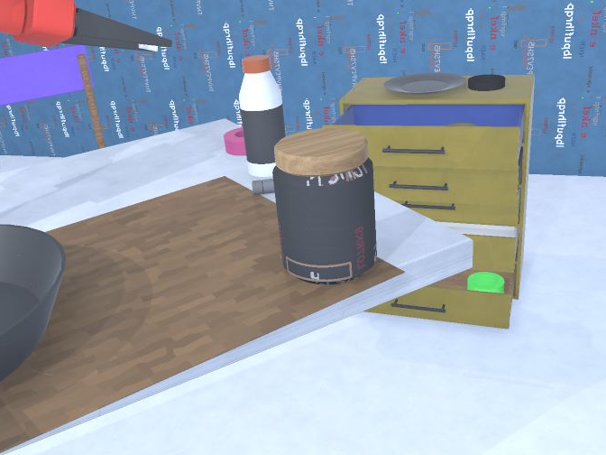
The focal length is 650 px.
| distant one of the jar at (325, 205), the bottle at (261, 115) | The bottle. |
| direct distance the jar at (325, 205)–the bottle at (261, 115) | 257 mm. |
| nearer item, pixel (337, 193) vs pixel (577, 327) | Pixel (337, 193). |
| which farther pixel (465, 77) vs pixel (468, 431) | Pixel (465, 77). |
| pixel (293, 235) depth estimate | 485 mm. |
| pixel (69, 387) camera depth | 410 mm. |
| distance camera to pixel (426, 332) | 1986 mm. |
